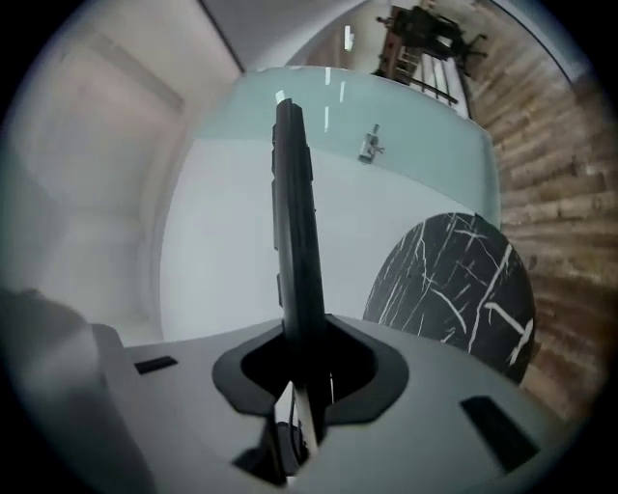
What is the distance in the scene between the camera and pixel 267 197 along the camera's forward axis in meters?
0.88

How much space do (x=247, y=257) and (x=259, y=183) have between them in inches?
19.18

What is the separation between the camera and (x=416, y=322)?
0.35 m

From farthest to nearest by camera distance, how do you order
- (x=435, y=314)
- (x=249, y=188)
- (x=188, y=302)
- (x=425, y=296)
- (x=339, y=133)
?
(x=188, y=302) > (x=249, y=188) > (x=339, y=133) > (x=425, y=296) > (x=435, y=314)

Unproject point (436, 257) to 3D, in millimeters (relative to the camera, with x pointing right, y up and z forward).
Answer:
(382, -34, 366)

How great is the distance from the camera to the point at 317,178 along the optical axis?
817 millimetres

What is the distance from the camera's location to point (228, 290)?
936 millimetres

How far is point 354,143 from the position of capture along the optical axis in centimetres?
72.3

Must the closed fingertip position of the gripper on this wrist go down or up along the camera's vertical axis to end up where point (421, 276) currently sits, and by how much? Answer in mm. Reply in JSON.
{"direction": "down", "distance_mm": 49}

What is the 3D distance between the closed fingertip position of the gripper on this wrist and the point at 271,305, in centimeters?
89.7

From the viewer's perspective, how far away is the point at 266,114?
0.83 meters

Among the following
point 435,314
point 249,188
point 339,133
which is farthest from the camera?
point 249,188

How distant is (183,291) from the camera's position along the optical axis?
39.49 inches

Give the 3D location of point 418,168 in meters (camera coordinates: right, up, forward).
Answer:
(0.572, 0.418, 0.627)

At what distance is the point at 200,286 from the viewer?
97.0 centimetres

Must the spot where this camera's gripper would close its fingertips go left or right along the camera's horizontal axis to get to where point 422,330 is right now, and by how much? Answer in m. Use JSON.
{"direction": "right", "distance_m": 0.316}

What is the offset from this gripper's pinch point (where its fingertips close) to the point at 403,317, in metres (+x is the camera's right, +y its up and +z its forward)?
(0.323, -0.198, 0.322)

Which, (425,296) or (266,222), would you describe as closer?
(425,296)

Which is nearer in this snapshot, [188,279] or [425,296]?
[425,296]

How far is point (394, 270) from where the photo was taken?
62.5 cm

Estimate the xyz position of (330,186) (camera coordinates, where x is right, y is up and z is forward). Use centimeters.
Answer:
(10.8, 34.5, 80.9)

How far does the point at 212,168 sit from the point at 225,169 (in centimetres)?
13.6

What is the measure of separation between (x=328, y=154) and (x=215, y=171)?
2.760 ft

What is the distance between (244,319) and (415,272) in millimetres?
1068

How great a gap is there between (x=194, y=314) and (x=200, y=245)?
0.62m

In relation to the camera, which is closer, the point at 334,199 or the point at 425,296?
the point at 425,296

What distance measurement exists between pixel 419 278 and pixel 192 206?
1.49 m
